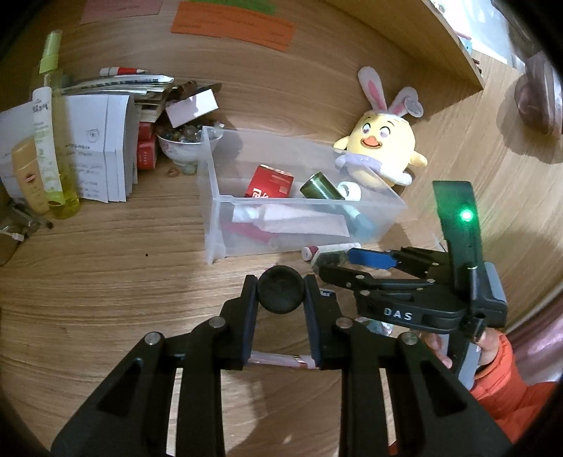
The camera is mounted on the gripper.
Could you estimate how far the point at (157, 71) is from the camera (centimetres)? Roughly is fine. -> 24 cm.
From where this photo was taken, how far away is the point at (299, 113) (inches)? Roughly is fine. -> 16 in.
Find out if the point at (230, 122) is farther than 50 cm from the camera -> No.
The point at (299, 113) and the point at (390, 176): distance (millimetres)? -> 221 mm.
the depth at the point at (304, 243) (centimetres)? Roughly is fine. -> 24 cm.
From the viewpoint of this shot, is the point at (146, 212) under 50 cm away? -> Yes.
